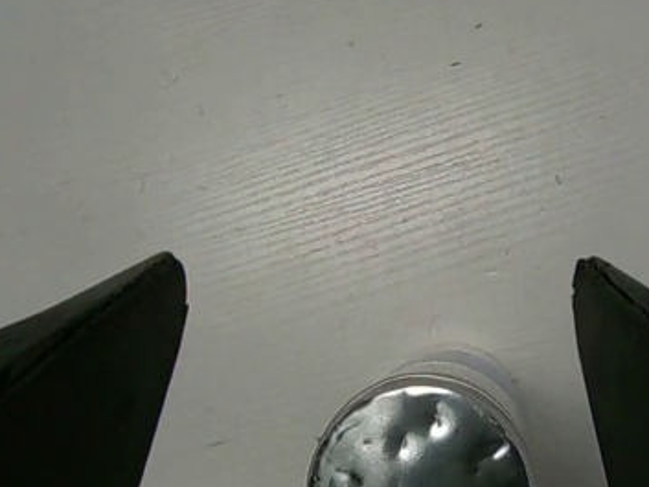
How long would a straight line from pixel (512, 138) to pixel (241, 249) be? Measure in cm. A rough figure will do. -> 14
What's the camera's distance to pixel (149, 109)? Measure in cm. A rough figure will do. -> 37
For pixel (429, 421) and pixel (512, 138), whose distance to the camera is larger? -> pixel (512, 138)
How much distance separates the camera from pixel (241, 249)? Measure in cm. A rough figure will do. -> 35
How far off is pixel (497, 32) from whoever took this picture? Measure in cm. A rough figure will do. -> 33
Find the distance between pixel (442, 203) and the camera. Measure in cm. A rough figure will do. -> 33
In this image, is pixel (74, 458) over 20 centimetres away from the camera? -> no
